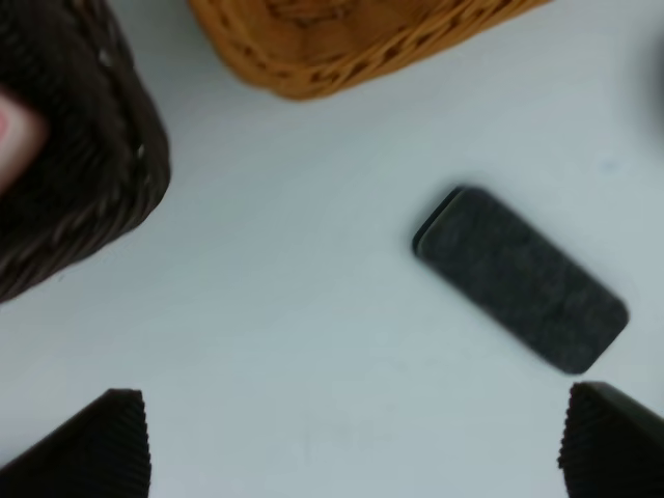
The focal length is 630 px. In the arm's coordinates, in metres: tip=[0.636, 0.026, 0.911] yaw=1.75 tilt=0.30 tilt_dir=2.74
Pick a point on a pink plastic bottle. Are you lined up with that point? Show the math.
Pink plastic bottle: at (24, 130)
Spot straight below the gripper: (276, 255)
Error right in the picture ≈ -0.101 m
Error up in the picture ≈ 0.060 m
Picture right, in the arm's axes = (cos(yaw), sin(yaw)) = (cos(1.75), sin(1.75)) = (-0.178, 0.984)
Picture up, in the arm's axes = (-sin(yaw), cos(yaw)) = (-0.984, -0.178)
Move = error right × picture right + error up × picture up = -0.101 × (-0.178, 0.984) + 0.060 × (-0.984, -0.178) = (-0.041, -0.110) m
New position = tip + move = (0.636, 0.026) + (-0.041, -0.110) = (0.595, -0.084) m
Length of the move = √((-0.041)² + (-0.110)²) = 0.117 m
Lined up (within 0.02 m)? 0.117 ≥ 0.02, so no
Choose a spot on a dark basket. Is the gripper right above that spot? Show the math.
Dark basket: at (105, 109)
Spot straight below the gripper: (276, 255)
Error right in the picture ≈ -0.061 m
Error up in the picture ≈ 0.064 m
Picture right, in the arm's axes = (cos(yaw), sin(yaw)) = (cos(1.75), sin(1.75)) = (-0.178, 0.984)
Picture up, in the arm's axes = (-sin(yaw), cos(yaw)) = (-0.984, -0.178)
Move = error right × picture right + error up × picture up = -0.061 × (-0.178, 0.984) + 0.064 × (-0.984, -0.178) = (-0.052, -0.071) m
New position = tip + move = (0.636, 0.026) + (-0.052, -0.071) = (0.584, -0.045) m
Length of the move = √((-0.052)² + (-0.071)²) = 0.088 m
Lined up (within 0.02 m)? 0.088 ≥ 0.02, so no
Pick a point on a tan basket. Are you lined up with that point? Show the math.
Tan basket: at (305, 49)
Spot straight below the gripper: (276, 255)
Error right in the picture ≈ 0.012 m
Error up in the picture ≈ 0.092 m
Picture right, in the arm's axes = (cos(yaw), sin(yaw)) = (cos(1.75), sin(1.75)) = (-0.178, 0.984)
Picture up, in the arm's axes = (-sin(yaw), cos(yaw)) = (-0.984, -0.178)
Move = error right × picture right + error up × picture up = 0.012 × (-0.178, 0.984) + 0.092 × (-0.984, -0.178) = (-0.093, -0.005) m
New position = tip + move = (0.636, 0.026) + (-0.093, -0.005) = (0.543, 0.021) m
Length of the move = √((-0.093)² + (-0.005)²) = 0.093 m
Lined up (within 0.02 m)? 0.093 ≥ 0.02, so no
